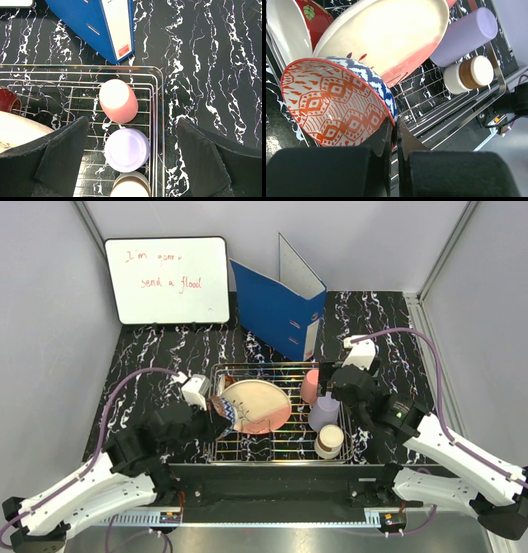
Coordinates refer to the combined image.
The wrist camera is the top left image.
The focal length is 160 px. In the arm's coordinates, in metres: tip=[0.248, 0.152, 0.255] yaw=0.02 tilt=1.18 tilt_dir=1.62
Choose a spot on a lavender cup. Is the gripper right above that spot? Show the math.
Lavender cup: at (126, 150)
Going straight down, the gripper lands at: (136, 132)
Error right in the picture ≈ -0.013 m
Error up in the picture ≈ -0.025 m
Picture right, in the arm's axes = (cos(yaw), sin(yaw)) = (cos(0.02), sin(0.02)) = (1.000, 0.020)
Picture up, in the arm's axes = (-sin(yaw), cos(yaw)) = (-0.020, 1.000)
Move = error right · picture right + error up · picture up = -0.013 · (1.000, 0.020) + (-0.025) · (-0.020, 1.000) = (-0.012, -0.025) m
Goal = tip + move = (0.248, 0.152) + (-0.012, -0.025) = (0.236, 0.127) m
Length of the move = √((-0.012)² + (-0.025)²) = 0.028 m
Lined up (within 0.02 m)? 0.028 ≥ 0.02, so no
